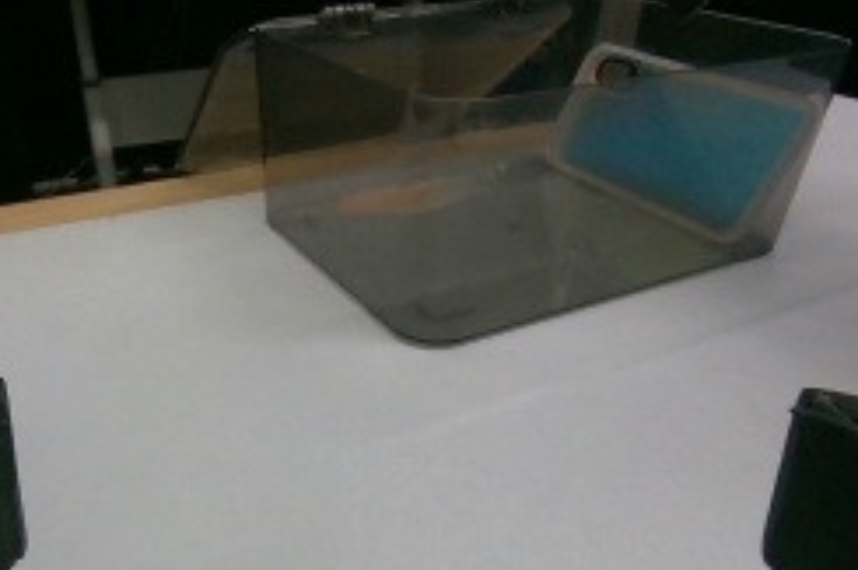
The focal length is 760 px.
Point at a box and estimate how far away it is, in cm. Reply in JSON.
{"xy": [537, 148], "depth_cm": 27.8}
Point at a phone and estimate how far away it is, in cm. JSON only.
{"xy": [684, 138], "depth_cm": 31.1}
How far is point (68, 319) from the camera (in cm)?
33.3
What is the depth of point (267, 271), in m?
0.371
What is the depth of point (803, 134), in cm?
34.5
